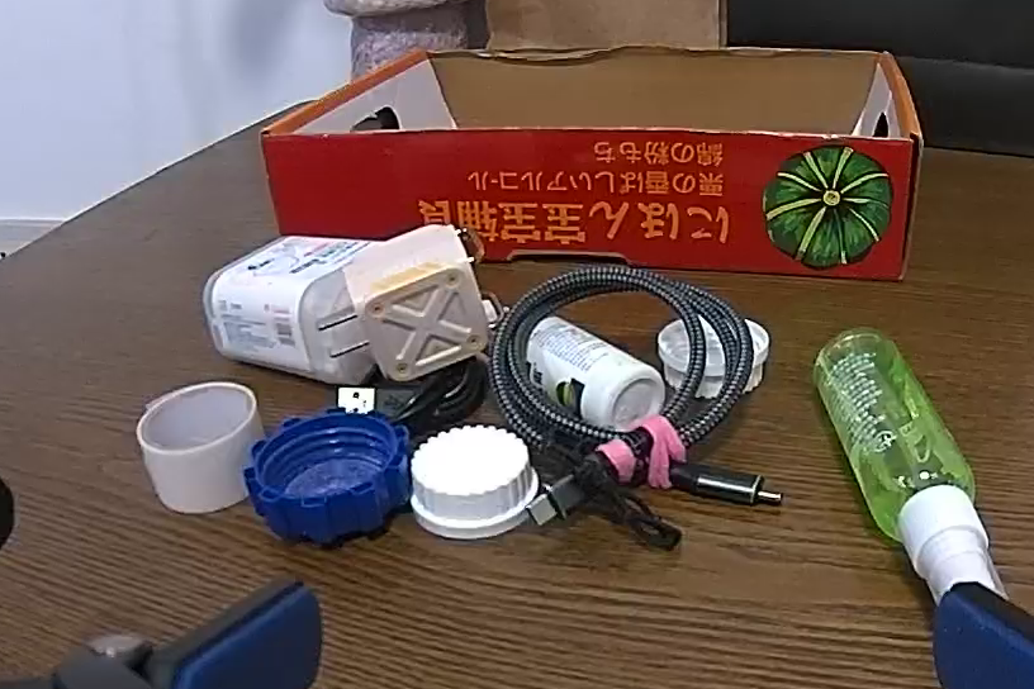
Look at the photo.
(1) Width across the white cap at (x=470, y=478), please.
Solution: 3.8 centimeters
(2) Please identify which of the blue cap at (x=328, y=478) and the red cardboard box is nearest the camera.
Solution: the blue cap
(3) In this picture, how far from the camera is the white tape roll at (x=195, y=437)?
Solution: 31.5 centimeters
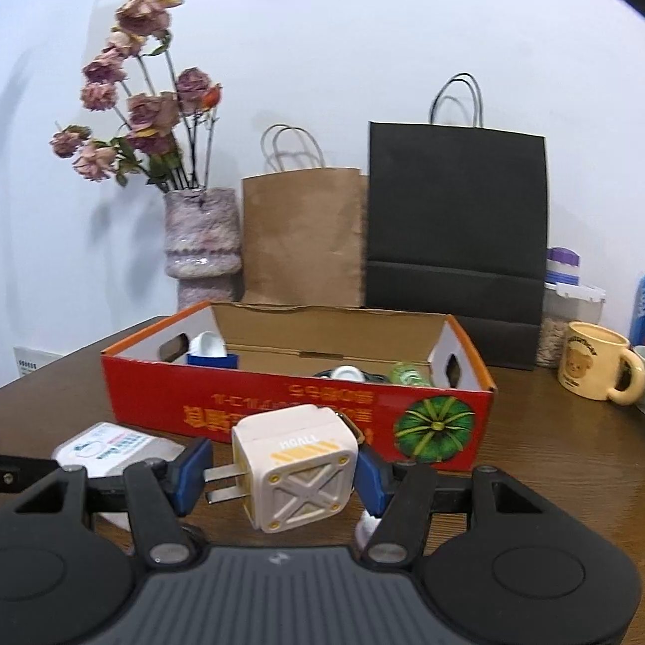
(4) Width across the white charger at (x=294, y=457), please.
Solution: 4.9 centimeters
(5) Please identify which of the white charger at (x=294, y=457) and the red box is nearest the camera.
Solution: the white charger
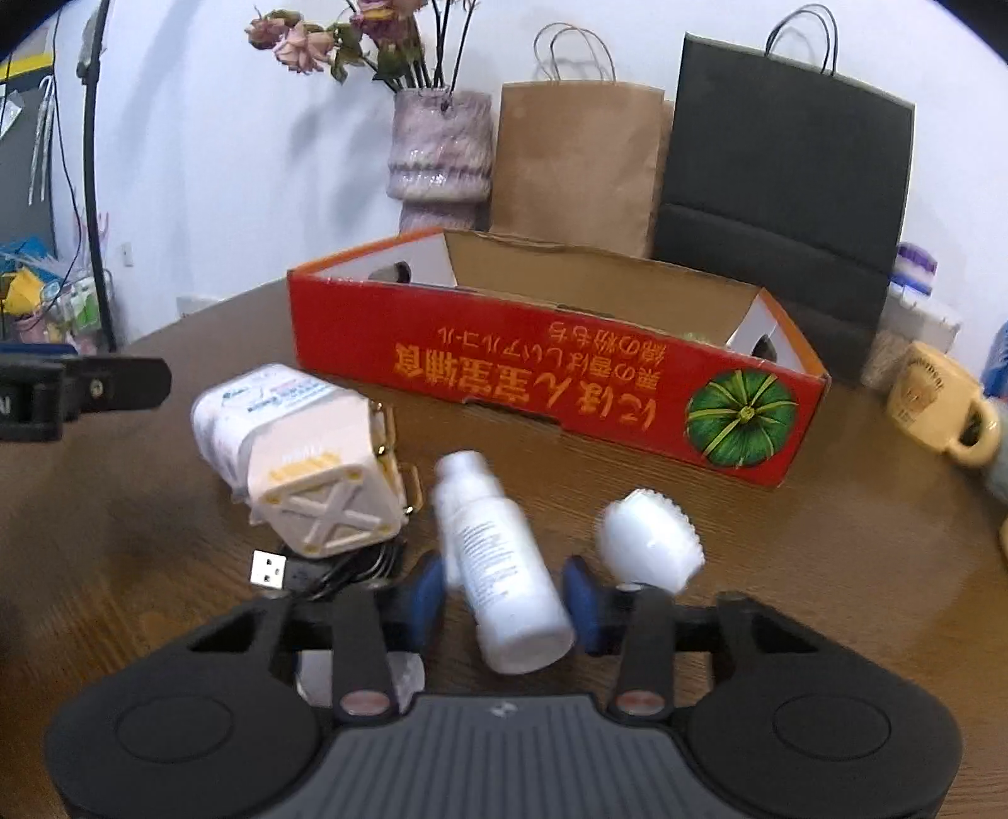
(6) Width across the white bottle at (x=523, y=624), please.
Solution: 2.5 centimeters
